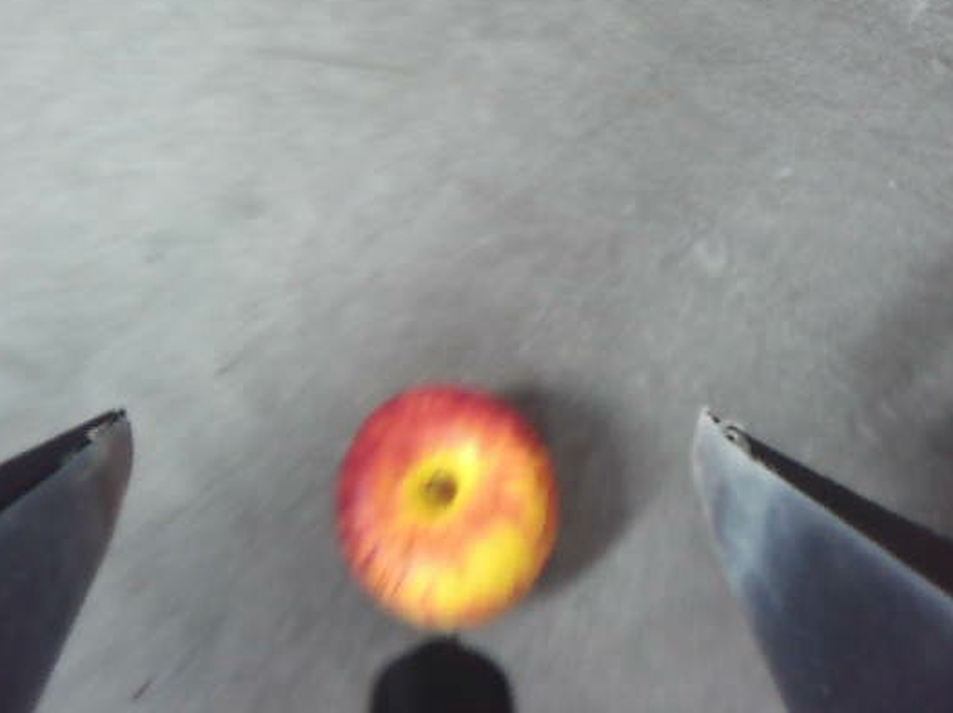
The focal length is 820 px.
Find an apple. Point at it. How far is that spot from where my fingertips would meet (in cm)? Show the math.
Where the fingertips would meet: pixel (431, 432), depth ≈ 13.4 cm
Apple: pixel (447, 494), depth ≈ 24.0 cm
Ahead = object depth − fingertip depth = 24.0 − 13.4 = 10.6 cm
Right of the fingertips ≈ 0.5 cm
Down from the fingertips ≈ 3.9 cm
Straight-line distance = √(ahead² + right² + down²) = √(10.6² + 0.5² + 3.9²) = 11.3 cm
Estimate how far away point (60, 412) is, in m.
0.363
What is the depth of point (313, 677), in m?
0.291
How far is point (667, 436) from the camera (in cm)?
28.7
